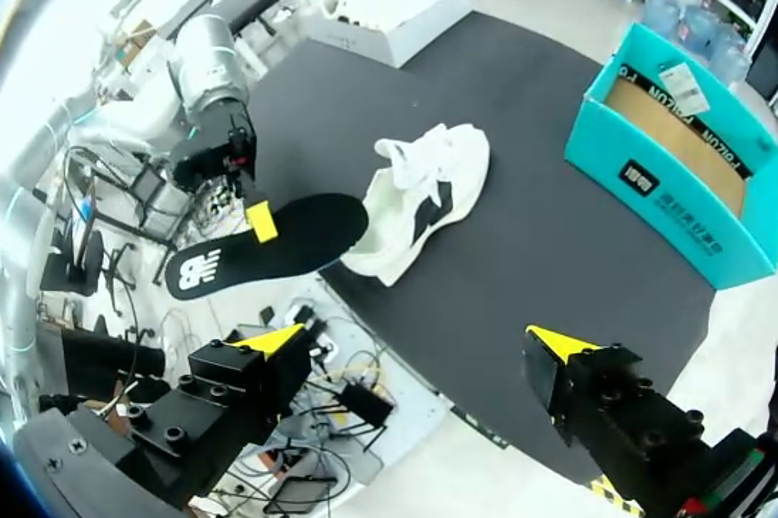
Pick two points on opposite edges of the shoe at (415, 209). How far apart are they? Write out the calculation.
Real span: about 24.4 cm
Opposite edges: (393, 284), (441, 126)
Apparent span = sqrt((441 - 393)^2 + (284 - 126)^2) = 165 px
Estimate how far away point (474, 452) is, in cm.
94.2
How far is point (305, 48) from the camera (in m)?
0.722
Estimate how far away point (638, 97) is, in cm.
46.0
